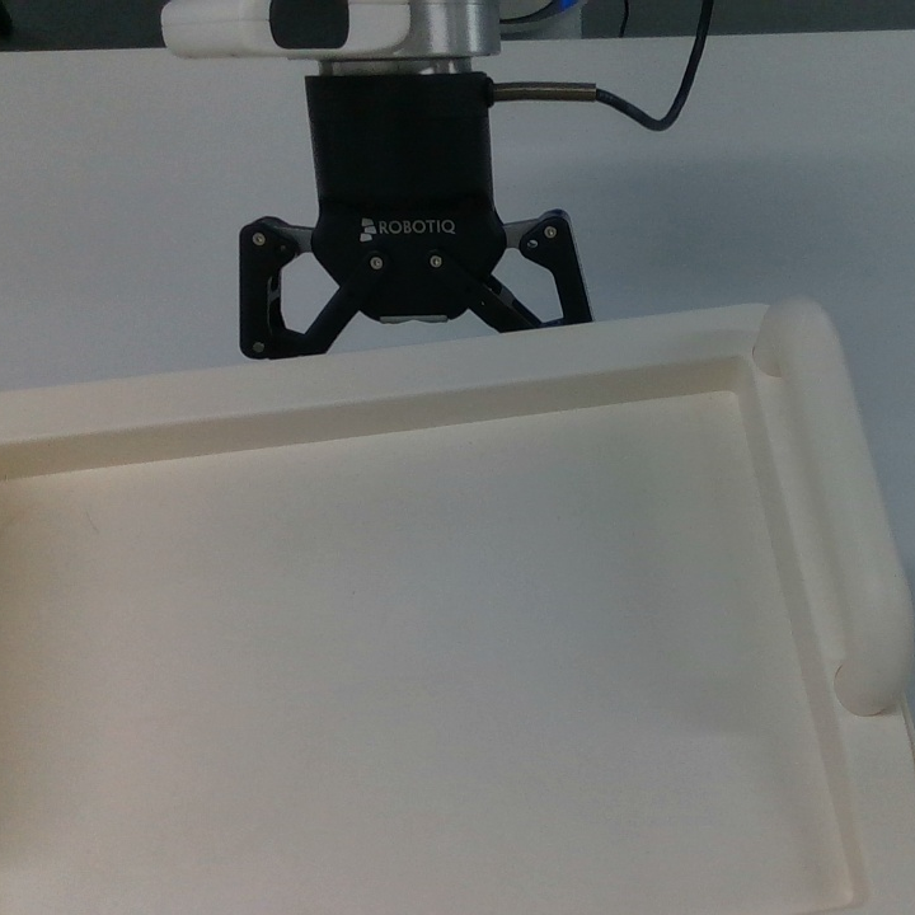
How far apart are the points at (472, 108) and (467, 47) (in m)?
0.026
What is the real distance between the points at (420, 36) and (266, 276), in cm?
12.5
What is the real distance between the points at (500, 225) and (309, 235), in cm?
8.3
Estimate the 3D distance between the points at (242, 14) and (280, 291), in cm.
14.2
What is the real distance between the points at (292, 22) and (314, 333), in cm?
14.0
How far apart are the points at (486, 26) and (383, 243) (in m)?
0.099
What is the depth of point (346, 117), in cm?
44.4
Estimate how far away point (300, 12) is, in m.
0.398
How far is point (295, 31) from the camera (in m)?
0.399
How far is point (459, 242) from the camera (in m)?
0.484
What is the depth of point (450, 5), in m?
0.430
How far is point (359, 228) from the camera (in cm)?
48.1
